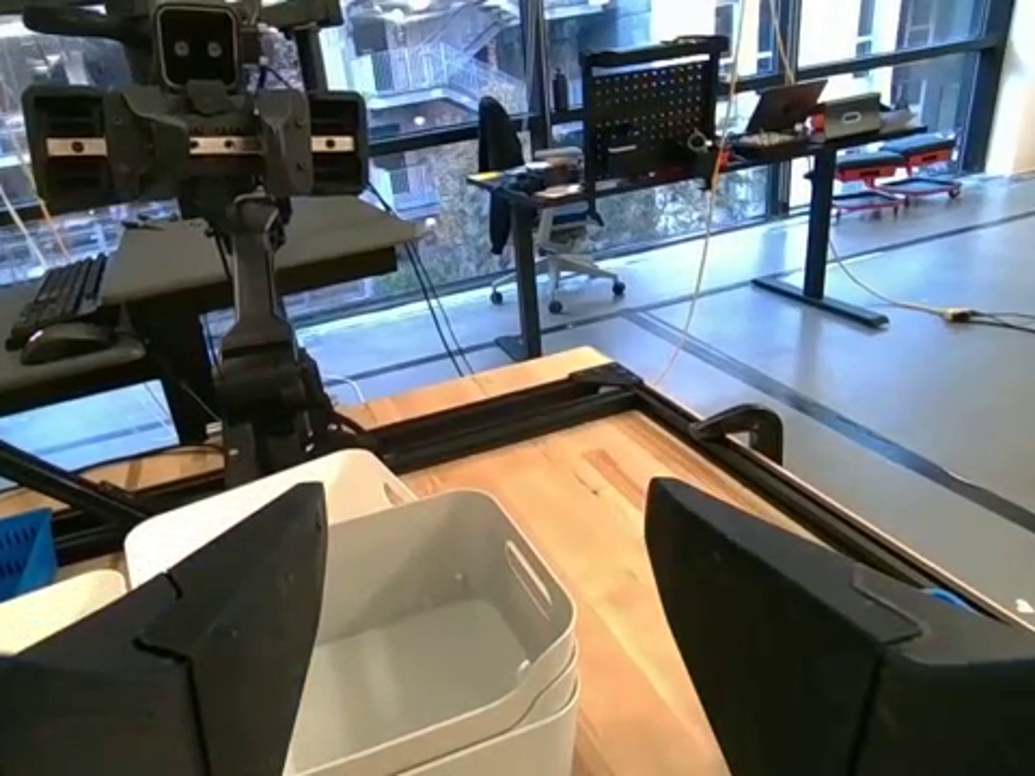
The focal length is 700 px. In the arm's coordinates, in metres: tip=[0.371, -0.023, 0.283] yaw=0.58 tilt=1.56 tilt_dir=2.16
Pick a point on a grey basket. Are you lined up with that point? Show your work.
Grey basket: pixel (436, 615)
Spot straight below the gripper: below the picture
Gap right in the picture ≈ -0.042 m
Gap up in the picture ≈ 0.295 m
Picture right, in the arm's axes = (cos(yaw), sin(yaw)) = (cos(0.58), sin(0.58)) = (0.836, 0.548)
Picture up, in the arm's axes = (-sin(yaw), cos(yaw)) = (-0.548, 0.836)
Move = gap right × picture right + gap up × picture up = -0.042 × (0.836, 0.548) + 0.295 × (-0.548, 0.836) = (-0.197, 0.224) m
New position = tip + move = (0.371, -0.023) + (-0.197, 0.224) = (0.174, 0.201) m
Length of the move = √((-0.197)² + 0.224²) = 0.298 m
Lined up (within 0.02 m)? 0.298 ≥ 0.02, so no
